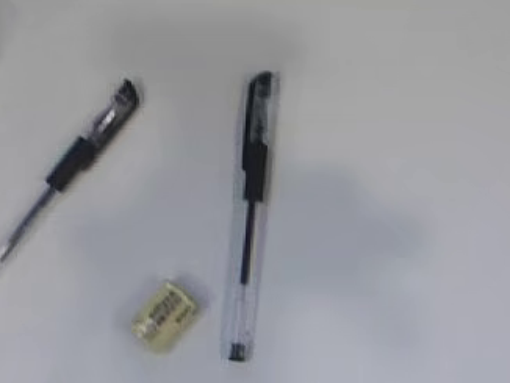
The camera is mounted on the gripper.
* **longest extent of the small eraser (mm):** 34
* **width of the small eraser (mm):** 23
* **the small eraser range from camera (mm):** 385
